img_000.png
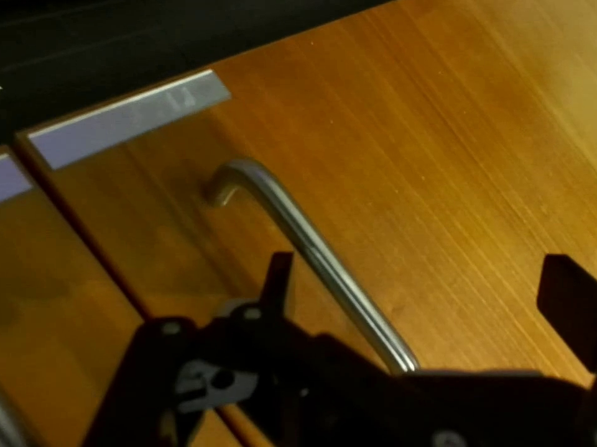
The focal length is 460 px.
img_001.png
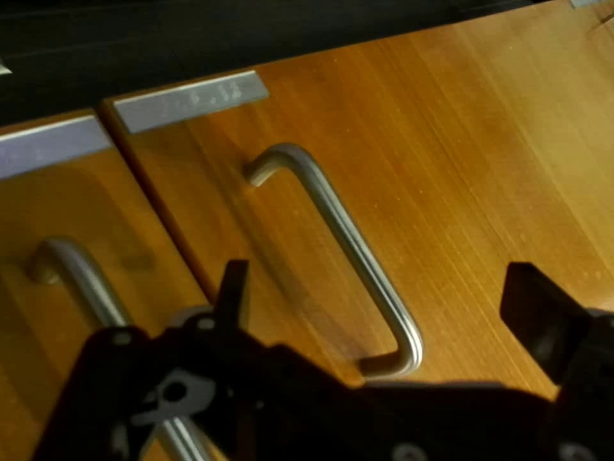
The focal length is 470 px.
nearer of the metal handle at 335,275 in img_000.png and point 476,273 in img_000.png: the metal handle at 335,275 in img_000.png
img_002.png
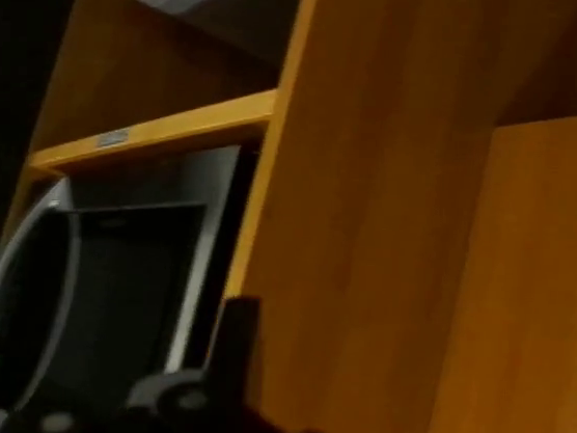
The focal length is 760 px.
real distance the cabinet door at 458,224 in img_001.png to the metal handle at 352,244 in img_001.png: 0.129 m
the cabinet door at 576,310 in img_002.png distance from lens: 0.485 m
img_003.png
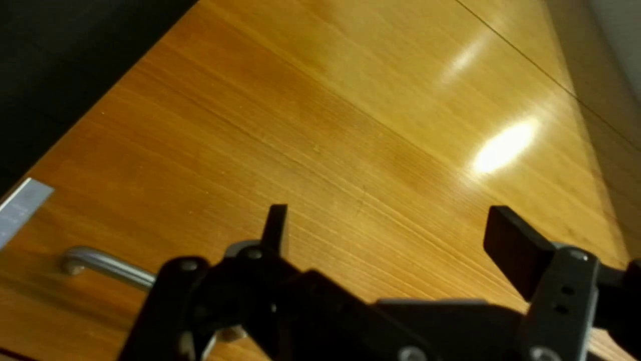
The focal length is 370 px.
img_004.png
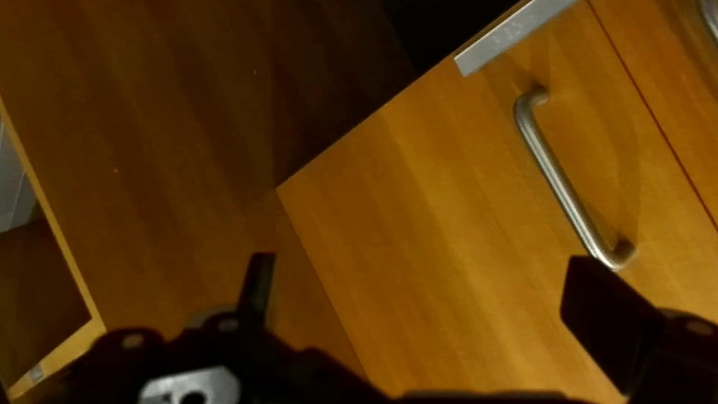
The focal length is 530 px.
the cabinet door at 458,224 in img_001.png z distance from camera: 0.274 m
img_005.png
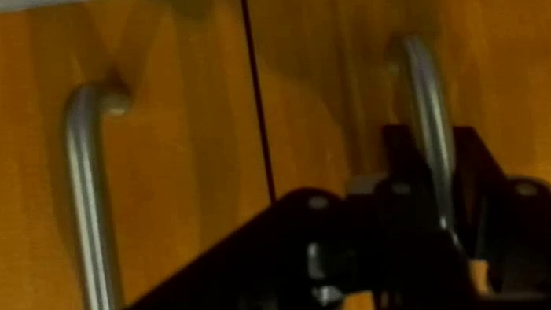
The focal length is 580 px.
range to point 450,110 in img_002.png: 0.577 m
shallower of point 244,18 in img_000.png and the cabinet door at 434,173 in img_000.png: the cabinet door at 434,173 in img_000.png
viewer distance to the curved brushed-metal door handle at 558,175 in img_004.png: 0.279 m
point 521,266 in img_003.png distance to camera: 0.134 m
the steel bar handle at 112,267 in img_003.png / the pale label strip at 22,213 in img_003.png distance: 0.066 m
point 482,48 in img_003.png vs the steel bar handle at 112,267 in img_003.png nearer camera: the steel bar handle at 112,267 in img_003.png
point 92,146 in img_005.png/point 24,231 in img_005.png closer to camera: point 92,146 in img_005.png
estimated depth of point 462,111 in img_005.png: 0.171 m
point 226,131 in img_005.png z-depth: 0.178 m
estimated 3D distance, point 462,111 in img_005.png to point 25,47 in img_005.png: 0.135 m
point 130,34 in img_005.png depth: 0.180 m
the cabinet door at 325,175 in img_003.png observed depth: 0.321 m
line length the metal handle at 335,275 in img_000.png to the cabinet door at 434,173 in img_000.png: 0.119 m
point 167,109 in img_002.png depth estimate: 1.039 m
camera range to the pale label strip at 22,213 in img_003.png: 0.197 m
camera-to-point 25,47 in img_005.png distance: 0.183 m
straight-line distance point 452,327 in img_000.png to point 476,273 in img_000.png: 0.034 m
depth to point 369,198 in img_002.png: 0.531 m
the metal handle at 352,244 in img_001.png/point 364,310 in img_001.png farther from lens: point 364,310 in img_001.png
